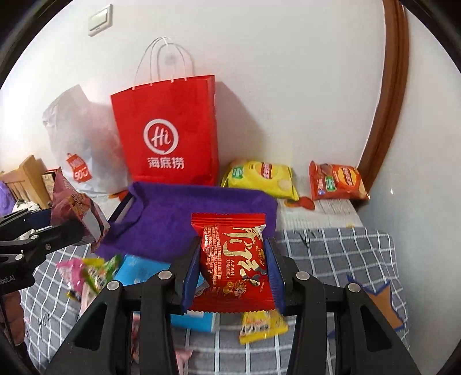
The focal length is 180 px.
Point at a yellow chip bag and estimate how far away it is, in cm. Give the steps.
Pixel: (272, 178)
Edge pixels: (227, 173), (292, 183)
Size in pixels = sqrt((292 - 227)**2 + (183 - 173)**2) = 66 px
Real size ~ 16.5 cm
Distance from the camera = focal length * real size / size in pixels = 180 * 16.5 / 66 = 45.0 cm
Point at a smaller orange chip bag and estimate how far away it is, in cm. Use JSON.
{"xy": [332, 181], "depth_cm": 42.7}
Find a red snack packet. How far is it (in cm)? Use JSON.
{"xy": [232, 258], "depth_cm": 10.1}
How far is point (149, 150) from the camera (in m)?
0.366
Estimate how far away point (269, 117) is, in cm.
41.2
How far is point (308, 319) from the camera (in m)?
0.050
